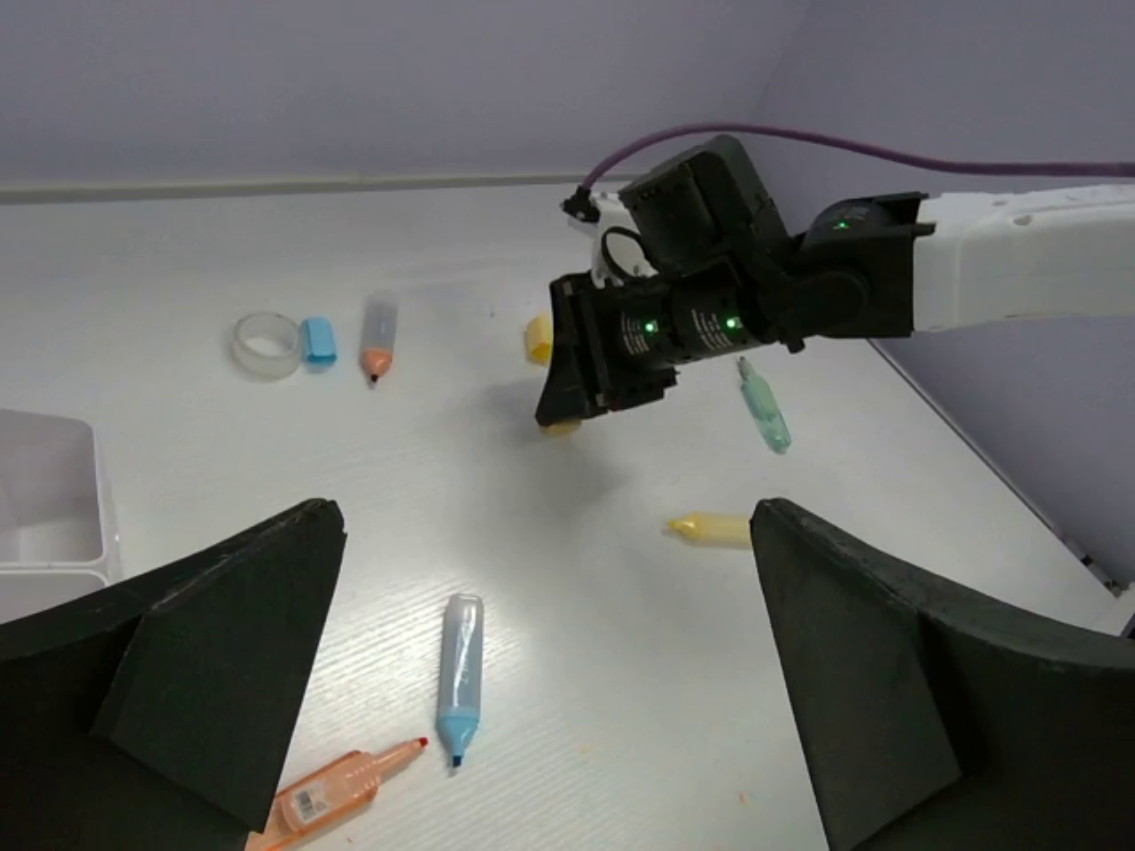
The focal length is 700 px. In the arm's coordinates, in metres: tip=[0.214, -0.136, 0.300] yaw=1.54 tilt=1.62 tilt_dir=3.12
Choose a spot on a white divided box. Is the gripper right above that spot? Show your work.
White divided box: at (57, 515)
Going straight down, the gripper lands at: (383, 827)
Offset right in the image ≈ -0.211 m
Offset up in the image ≈ 0.144 m
Image right, in the arm's axes = (cos(yaw), sin(yaw)) = (cos(1.54), sin(1.54)) = (0.031, 1.000)
Image up, in the arm's axes = (-sin(yaw), cos(yaw)) = (-1.000, 0.031)
Move = offset right * image right + offset up * image up = -0.211 * (0.031, 1.000) + 0.144 * (-1.000, 0.031) = (-0.151, -0.207) m
Target = tip + move = (0.214, -0.136) + (-0.151, -0.207) = (0.063, -0.343) m
Length of the move = sqrt((-0.151)^2 + (-0.207)^2) = 0.256 m
Lined up (within 0.02 m)? 0.256 >= 0.02, so no
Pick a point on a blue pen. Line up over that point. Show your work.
Blue pen: at (463, 637)
Going straight down, the gripper lands at: (383, 827)
Offset right in the image ≈ 0.031 m
Offset up in the image ≈ 0.107 m
Image right, in the arm's axes = (cos(yaw), sin(yaw)) = (cos(1.54), sin(1.54)) = (0.031, 1.000)
Image up, in the arm's axes = (-sin(yaw), cos(yaw)) = (-1.000, 0.031)
Move = offset right * image right + offset up * image up = 0.031 * (0.031, 1.000) + 0.107 * (-1.000, 0.031) = (-0.106, 0.034) m
Target = tip + move = (0.214, -0.136) + (-0.106, 0.034) = (0.108, -0.102) m
Length of the move = sqrt((-0.106)^2 + 0.034^2) = 0.111 m
Lined up to begin with (within 0.02 m)? 0.111 >= 0.02, so no
